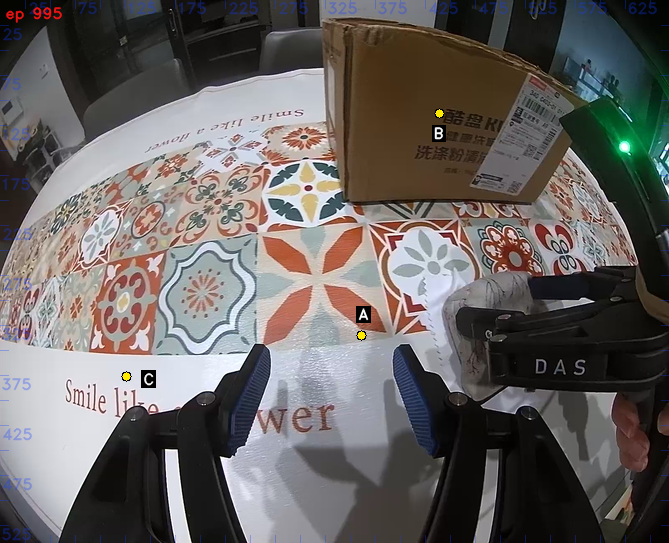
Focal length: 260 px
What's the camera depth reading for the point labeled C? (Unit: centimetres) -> From the lens, the point labeled C is about 14.9 centimetres away.
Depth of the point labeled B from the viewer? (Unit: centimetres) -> The depth of the point labeled B is 13.5 centimetres.
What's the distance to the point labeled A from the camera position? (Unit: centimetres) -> The image puts the point labeled A at a depth of 16.7 centimetres.
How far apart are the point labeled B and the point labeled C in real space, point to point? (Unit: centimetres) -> Between the point labeled B and the point labeled C, the distance is 30.7 centimetres.
